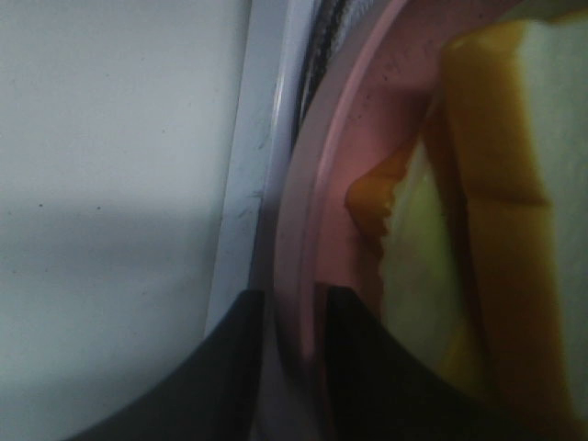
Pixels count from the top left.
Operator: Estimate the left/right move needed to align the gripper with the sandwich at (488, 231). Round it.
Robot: right by 5 centimetres
